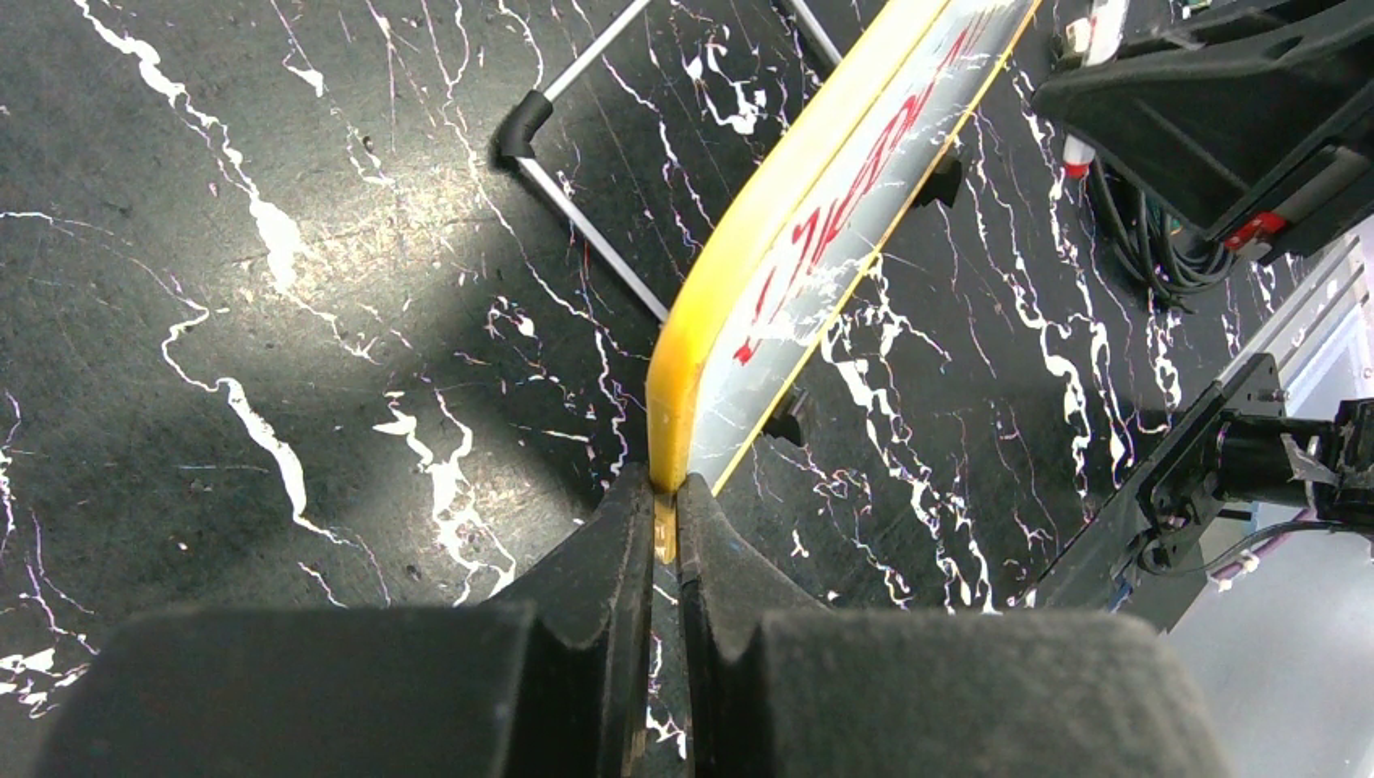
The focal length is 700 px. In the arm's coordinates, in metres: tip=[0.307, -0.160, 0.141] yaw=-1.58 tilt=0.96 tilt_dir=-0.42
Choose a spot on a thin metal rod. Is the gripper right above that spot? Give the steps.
Thin metal rod: pixel (532, 169)
Spot straight below the gripper: (497, 436)
Gap right in the image ≈ 0.011 m
Gap up in the image ≈ 0.098 m
Image right, in the arm's axes = (cos(yaw), sin(yaw)) = (cos(-1.58), sin(-1.58)) = (-0.009, -1.000)
Image up, in the arm's axes = (-sin(yaw), cos(yaw)) = (1.000, -0.009)
Move = gap right × image right + gap up × image up = 0.011 × (-0.009, -1.000) + 0.098 × (1.000, -0.009) = (0.098, -0.012) m
New position = tip + move = (0.307, -0.160) + (0.098, -0.012) = (0.405, -0.172) m
Length of the move = √(0.098² + (-0.012)²) = 0.099 m
Lined up (within 0.02 m)? 0.099 ≥ 0.02, so no
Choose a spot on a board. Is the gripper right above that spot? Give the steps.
Board: pixel (780, 230)
Spot straight below the gripper: (497, 436)
Gap right in the image ≈ -0.024 m (as if seen from straight overhead; perspective puts the point's pixel right of the landing spot)
Gap up in the image ≈ 0.038 m
Image right, in the arm's axes = (cos(yaw), sin(yaw)) = (cos(-1.58), sin(-1.58)) = (-0.009, -1.000)
Image up, in the arm's axes = (-sin(yaw), cos(yaw)) = (1.000, -0.009)
Move = gap right × image right + gap up × image up = -0.024 × (-0.009, -1.000) + 0.038 × (1.000, -0.009) = (0.038, 0.024) m
New position = tip + move = (0.307, -0.160) + (0.038, 0.024) = (0.345, -0.136) m
Length of the move = √(0.038² + 0.024²) = 0.045 m
Lined up (within 0.02 m)? 0.045 ≥ 0.02, so no
